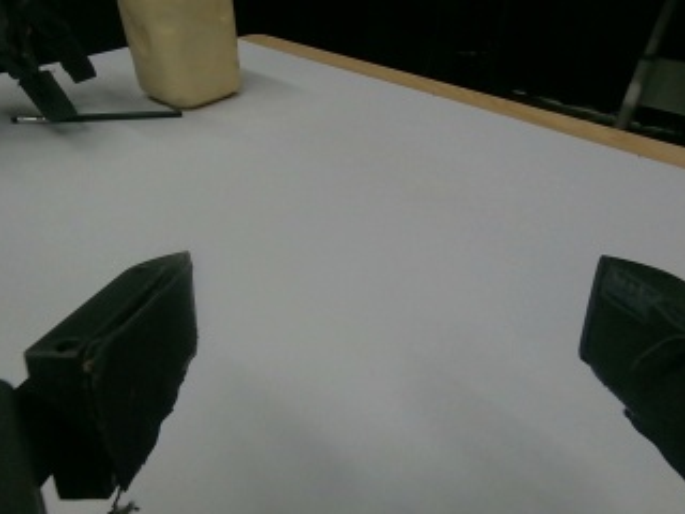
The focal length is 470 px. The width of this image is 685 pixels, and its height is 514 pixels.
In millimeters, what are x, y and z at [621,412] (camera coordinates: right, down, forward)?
(117, 65, 195)

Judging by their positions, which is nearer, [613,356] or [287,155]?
[613,356]

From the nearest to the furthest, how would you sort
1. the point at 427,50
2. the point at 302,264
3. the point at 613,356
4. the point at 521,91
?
the point at 613,356
the point at 302,264
the point at 427,50
the point at 521,91

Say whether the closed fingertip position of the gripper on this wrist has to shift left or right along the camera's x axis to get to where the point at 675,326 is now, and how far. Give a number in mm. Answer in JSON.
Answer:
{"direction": "right", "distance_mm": 42}

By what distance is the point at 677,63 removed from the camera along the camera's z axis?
138.0 cm

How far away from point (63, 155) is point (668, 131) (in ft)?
6.78

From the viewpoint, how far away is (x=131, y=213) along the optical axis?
0.31m

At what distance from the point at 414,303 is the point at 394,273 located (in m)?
0.03

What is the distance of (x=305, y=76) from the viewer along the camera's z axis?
0.52 m

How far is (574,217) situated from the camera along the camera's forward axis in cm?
30.9

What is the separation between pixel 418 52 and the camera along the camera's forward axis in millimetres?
1558

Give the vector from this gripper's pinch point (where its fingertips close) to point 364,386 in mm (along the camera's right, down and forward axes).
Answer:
(1, 50, 92)

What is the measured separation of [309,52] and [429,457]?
24.16 inches

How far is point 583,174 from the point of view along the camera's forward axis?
13.92 inches

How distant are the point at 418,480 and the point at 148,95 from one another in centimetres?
43.6

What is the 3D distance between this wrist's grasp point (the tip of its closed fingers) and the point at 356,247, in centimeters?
16.9

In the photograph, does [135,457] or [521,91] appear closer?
[135,457]

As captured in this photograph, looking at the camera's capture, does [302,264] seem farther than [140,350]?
Yes

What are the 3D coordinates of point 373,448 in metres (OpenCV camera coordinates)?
(0.012, 0.075, 0.182)

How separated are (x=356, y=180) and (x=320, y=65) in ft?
0.91

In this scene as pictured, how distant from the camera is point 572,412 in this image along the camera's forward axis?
194mm

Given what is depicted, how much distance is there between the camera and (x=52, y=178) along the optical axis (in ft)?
1.12

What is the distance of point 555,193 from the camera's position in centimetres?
33.1

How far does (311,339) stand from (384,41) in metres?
1.58

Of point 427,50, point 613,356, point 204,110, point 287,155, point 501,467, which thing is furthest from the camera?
point 427,50

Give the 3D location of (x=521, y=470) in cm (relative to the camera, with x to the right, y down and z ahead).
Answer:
(6.8, 8.1, 17.6)

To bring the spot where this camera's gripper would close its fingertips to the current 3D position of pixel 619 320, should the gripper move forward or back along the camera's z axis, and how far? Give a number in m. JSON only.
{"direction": "back", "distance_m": 0.031}
